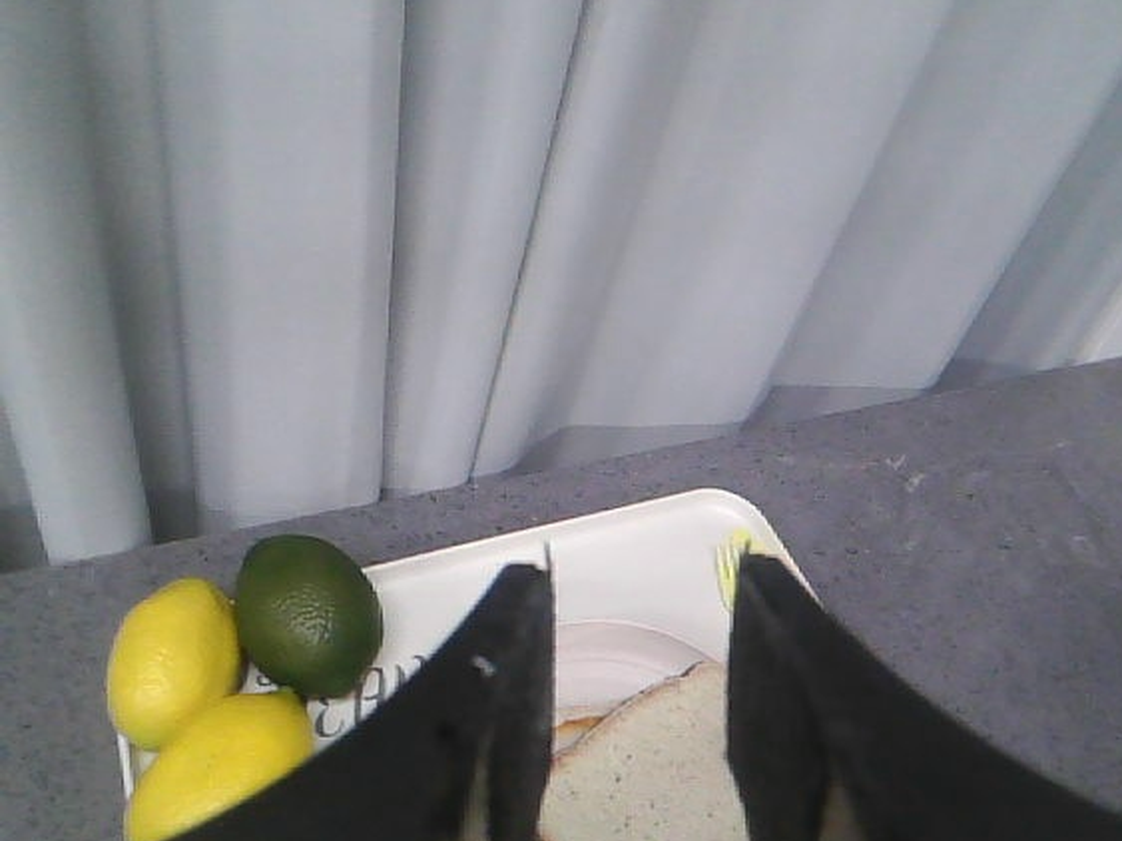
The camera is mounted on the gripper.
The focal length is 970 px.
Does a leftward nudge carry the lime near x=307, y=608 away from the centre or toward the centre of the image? away from the centre
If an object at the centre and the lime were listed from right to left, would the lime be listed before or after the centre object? after
